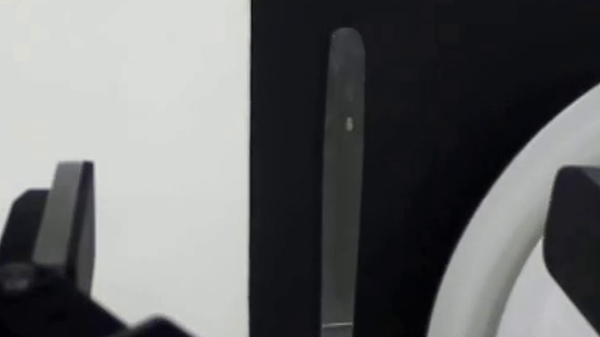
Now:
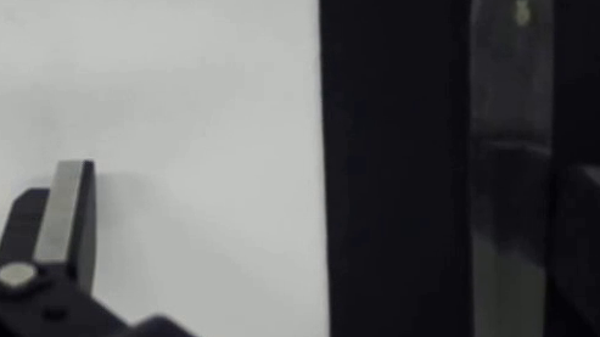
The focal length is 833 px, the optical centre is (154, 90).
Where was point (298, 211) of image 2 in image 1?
[235, 225]
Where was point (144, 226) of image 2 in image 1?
[153, 235]
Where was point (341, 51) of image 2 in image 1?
[260, 143]
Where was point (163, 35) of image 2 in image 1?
[169, 135]
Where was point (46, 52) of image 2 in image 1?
[106, 145]
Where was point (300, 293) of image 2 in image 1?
[233, 268]
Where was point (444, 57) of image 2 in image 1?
[311, 146]
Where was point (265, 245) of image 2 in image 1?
[217, 243]
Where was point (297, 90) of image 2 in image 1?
[237, 163]
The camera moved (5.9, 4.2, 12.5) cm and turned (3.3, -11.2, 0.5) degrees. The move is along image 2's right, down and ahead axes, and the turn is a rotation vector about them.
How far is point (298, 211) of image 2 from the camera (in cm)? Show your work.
Match in image 1: (235, 225)
Lens distortion: small
Corrected for the turn = (235, 225) rotated by (-3.3, 11.2, -0.5) degrees = (408, 280)
Parallax in x = 408 - 298 = 110 px
Pixels from centre = 408 - 154 = 254 px
Depth = (focal length * move right - pixels from centre * move ahead) / parallax = (833 * 5.9 - 254 * 12.5) / 110 = (4914.7 - 3175) / 110 = 1739.7 / 110 = 15.8 cm
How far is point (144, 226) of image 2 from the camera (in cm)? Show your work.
Match in image 1: (153, 235)
Lens distortion: small
Corrected for the turn = (153, 235) rotated by (-3.3, 11.2, -0.5) degrees = (320, 288)
Parallax in x = 320 - 144 = 176 px
Pixels from centre = 320 - 154 = 166 px
Depth = (focal length * move right - pixels from centre * move ahead) / parallax = (833 * 5.9 - 166 * 12.5) / 176 = (4914.7 - 2075) / 176 = 2839.7 / 176 = 16.1 cm
